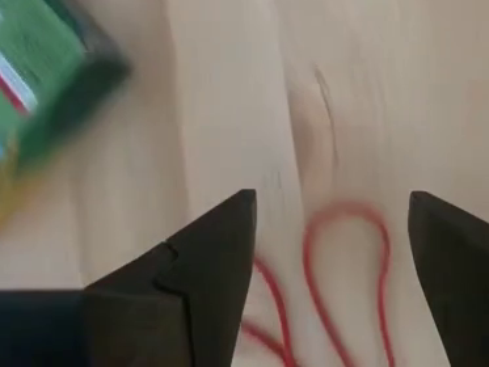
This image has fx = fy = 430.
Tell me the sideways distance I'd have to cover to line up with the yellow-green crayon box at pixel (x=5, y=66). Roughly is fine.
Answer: Relative to the jaws, the side-to-side position of the yellow-green crayon box at pixel (x=5, y=66) is 11 cm left.
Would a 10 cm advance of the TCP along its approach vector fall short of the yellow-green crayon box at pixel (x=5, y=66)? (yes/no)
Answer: No.
